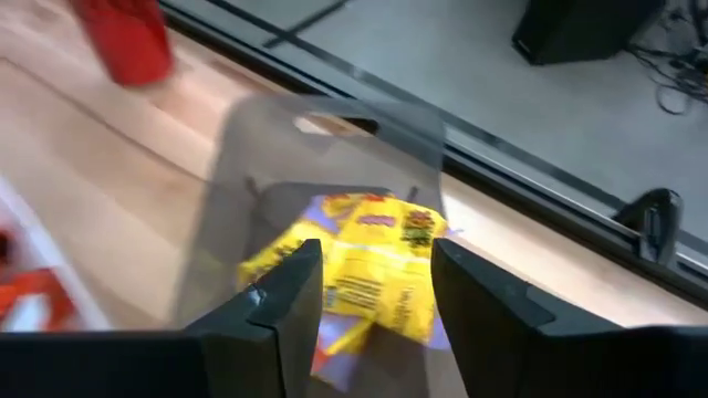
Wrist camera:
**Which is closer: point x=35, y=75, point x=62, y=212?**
point x=62, y=212

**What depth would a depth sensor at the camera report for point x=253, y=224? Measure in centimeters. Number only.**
26.9

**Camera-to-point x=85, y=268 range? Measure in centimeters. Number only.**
23.7

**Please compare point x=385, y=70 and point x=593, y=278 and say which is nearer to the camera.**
point x=593, y=278

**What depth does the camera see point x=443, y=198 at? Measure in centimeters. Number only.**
30.0

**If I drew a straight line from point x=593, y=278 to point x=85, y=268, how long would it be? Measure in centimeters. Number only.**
36.0

